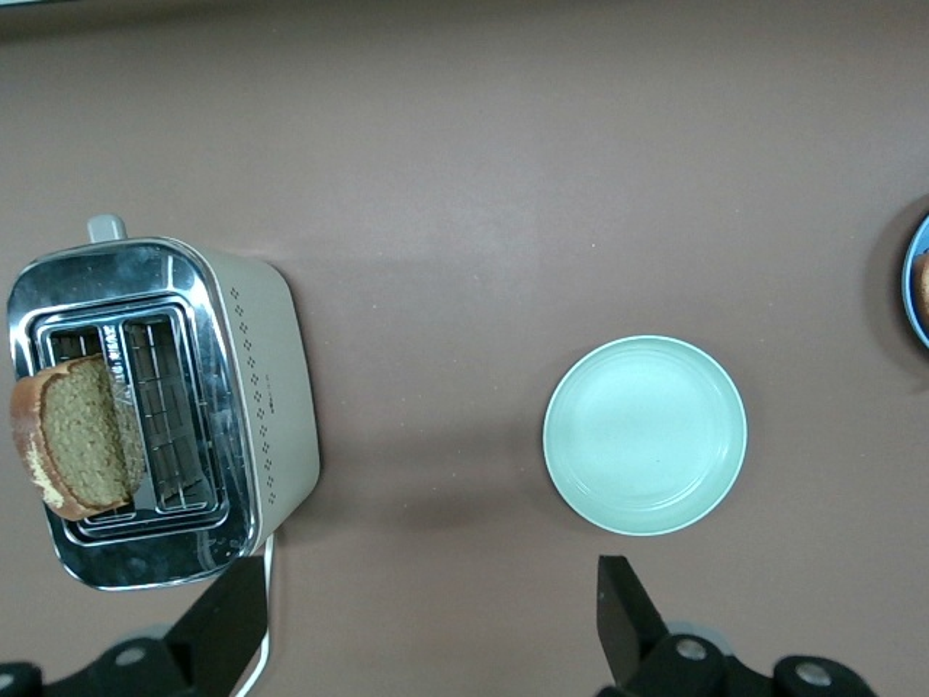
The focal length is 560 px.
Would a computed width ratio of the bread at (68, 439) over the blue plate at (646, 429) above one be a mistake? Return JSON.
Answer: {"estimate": "yes"}
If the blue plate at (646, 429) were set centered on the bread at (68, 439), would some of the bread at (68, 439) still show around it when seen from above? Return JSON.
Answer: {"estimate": "no"}
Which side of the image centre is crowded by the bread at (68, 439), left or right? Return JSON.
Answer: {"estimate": "left"}
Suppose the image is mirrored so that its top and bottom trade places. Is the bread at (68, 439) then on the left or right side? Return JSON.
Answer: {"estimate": "left"}
